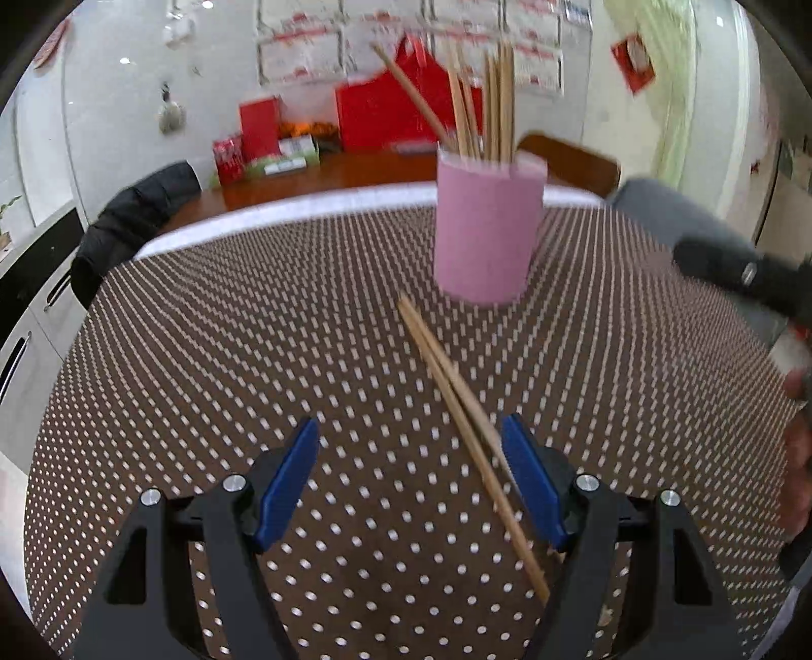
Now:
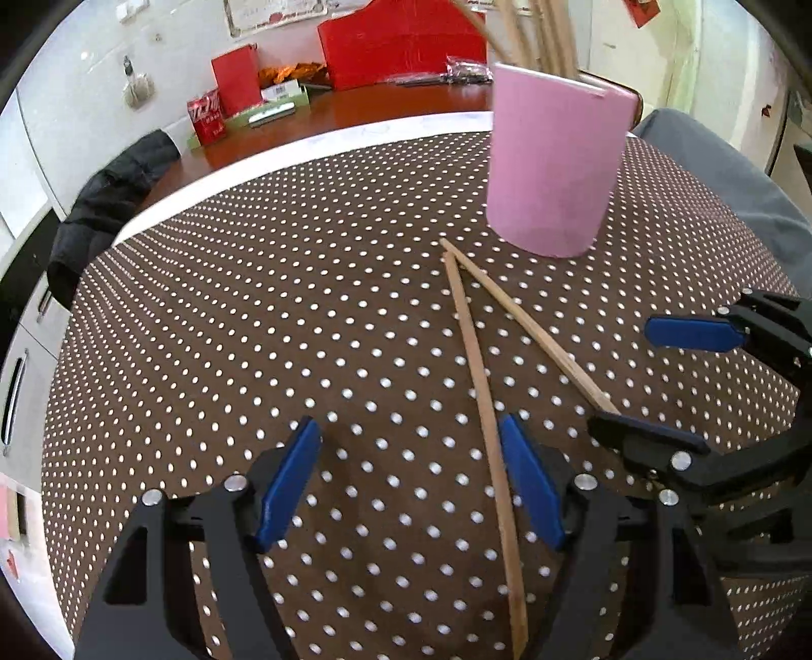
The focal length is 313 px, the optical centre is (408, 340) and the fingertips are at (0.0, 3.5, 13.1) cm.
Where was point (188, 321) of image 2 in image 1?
[195, 340]
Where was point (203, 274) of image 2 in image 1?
[209, 304]
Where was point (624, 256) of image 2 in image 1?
[545, 304]
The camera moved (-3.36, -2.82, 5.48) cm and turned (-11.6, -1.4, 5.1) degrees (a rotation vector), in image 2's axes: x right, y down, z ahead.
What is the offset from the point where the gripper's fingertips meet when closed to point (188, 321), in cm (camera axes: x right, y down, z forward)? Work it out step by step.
In image 1: (195, 340)
Lens distortion: too large to triangulate
Estimated depth ≈ 16.6 cm
Right of the camera ≈ -14.2 cm
Down from the camera ≈ -1.2 cm
From the fingertips = (right, down, depth) - fingertips = (-14.2, -1.2, 16.6) - (0.0, 3.5, 13.1) = (-14.2, -4.7, 3.5) cm
Would the fingertips close on that exact spot? no
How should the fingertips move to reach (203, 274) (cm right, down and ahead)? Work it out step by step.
In image 1: (209, 304)
Lens distortion: too large to triangulate
Estimated depth ≈ 18.9 cm
Right of the camera ≈ -15.0 cm
Down from the camera ≈ -4.8 cm
From the fingertips = (right, down, depth) - fingertips = (-15.0, -4.8, 18.9) - (0.0, 3.5, 13.1) = (-15.0, -8.3, 5.8) cm
Would the fingertips close on that exact spot? no
